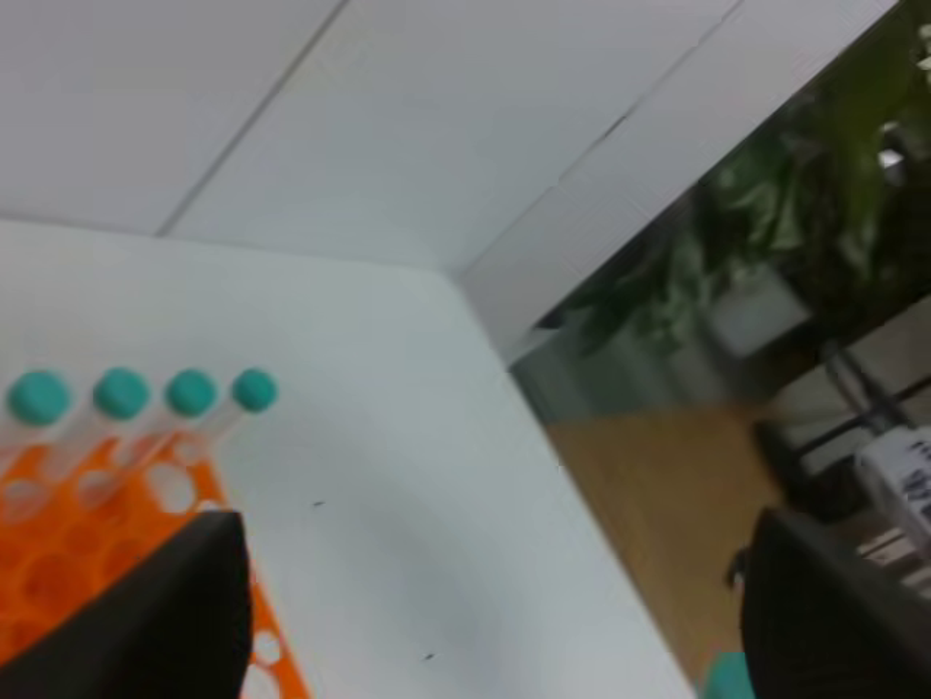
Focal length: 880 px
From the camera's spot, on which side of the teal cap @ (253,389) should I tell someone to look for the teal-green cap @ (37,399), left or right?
left

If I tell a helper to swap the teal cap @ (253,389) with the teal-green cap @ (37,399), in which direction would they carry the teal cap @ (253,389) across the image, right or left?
left

